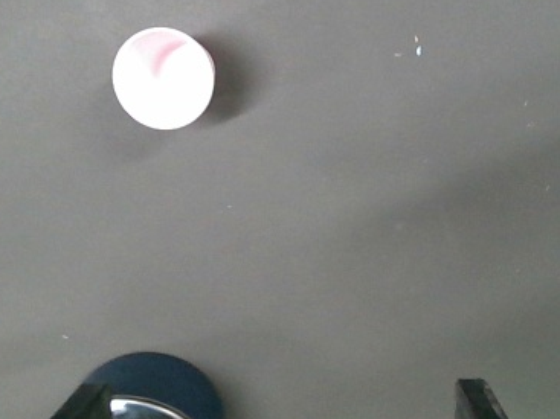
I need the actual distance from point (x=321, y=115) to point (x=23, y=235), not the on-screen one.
Approximately 30.4 cm
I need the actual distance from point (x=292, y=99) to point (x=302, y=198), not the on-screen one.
Approximately 9.3 cm
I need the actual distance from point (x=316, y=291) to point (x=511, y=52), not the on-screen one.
Approximately 29.0 cm
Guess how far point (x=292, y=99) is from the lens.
Approximately 53.2 cm
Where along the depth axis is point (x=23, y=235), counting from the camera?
Approximately 57.9 cm
